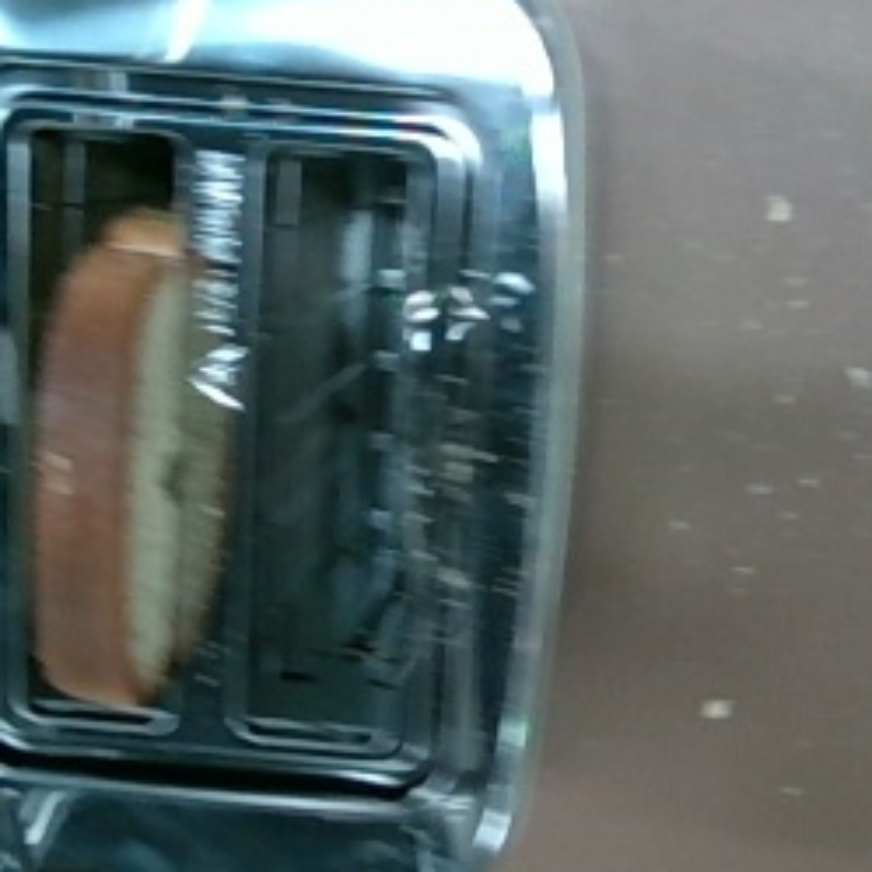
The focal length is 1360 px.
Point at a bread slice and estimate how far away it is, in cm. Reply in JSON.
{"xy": [131, 446], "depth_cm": 27.0}
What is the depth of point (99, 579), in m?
0.27
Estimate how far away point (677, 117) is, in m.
0.47
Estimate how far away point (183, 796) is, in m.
0.32
